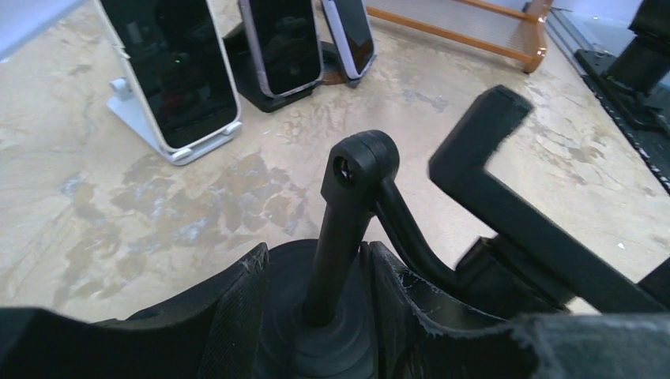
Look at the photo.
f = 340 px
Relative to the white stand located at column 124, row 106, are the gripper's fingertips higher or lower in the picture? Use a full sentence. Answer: In the picture, the gripper's fingertips appear lower than the white stand located at column 124, row 106.
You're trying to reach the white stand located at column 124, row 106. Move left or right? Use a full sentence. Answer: Aligning the TCP with the white stand located at column 124, row 106 requires a shift to the left.
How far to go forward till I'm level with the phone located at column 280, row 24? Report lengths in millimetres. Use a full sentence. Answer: Depth-wise, along the approach, the phone located at column 280, row 24 lies in front of the fingers by 238 millimetres.
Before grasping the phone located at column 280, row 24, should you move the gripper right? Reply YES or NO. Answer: NO
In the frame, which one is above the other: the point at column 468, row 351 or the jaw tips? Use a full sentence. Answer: The jaw tips appear above the point at column 468, row 351 in the frame.
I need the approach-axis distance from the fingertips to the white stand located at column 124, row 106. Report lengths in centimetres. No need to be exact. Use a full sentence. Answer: The along-axis distance from the fingertips to the white stand located at column 124, row 106 works out to 18 centimetres.
